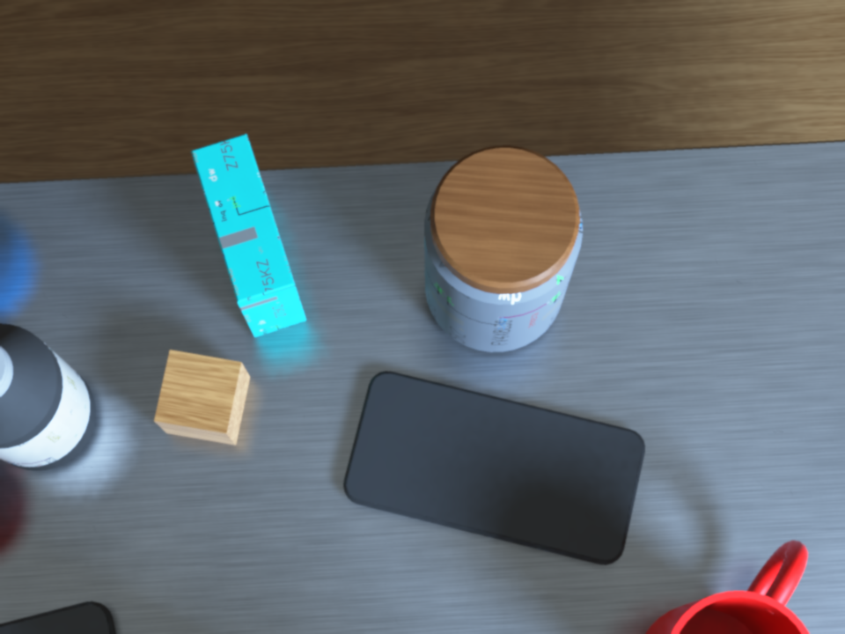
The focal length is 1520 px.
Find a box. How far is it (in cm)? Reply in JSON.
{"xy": [248, 235], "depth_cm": 73.8}
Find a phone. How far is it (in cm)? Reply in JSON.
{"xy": [495, 468], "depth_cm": 77.7}
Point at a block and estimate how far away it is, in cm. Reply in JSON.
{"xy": [202, 397], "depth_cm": 75.8}
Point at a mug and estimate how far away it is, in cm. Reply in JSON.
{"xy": [745, 605], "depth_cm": 70.4}
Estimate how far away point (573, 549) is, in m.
0.767
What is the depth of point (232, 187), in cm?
74.4
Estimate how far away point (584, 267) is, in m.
0.811
